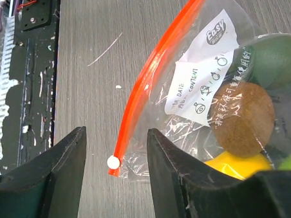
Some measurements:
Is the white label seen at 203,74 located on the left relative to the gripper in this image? no
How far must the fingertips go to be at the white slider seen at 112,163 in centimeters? 17.3 cm
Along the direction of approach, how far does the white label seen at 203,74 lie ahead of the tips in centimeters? 9.3 cm
